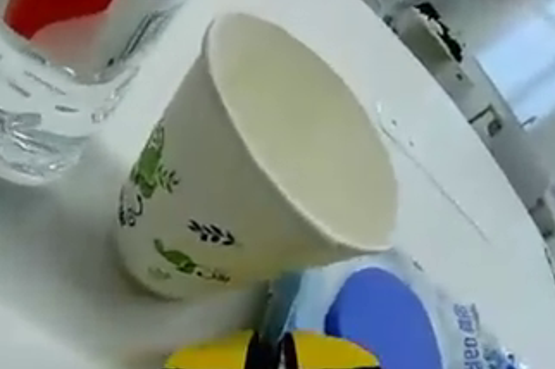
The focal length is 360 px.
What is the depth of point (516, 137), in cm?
143.4
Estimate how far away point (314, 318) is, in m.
0.155
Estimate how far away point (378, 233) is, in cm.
8.4
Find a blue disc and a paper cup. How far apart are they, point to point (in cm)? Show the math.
Blue disc: at (374, 312), depth ≈ 17.6 cm
Paper cup: at (264, 176), depth ≈ 6.7 cm
Difference across the image ≈ 9.1 cm
Depth difference = 17.6 - 6.7 = 10.9 cm
Total distance = sqrt(difference across the image^2 + depth difference^2) = sqrt(9.1^2 + 10.9^2) = 14.2 cm
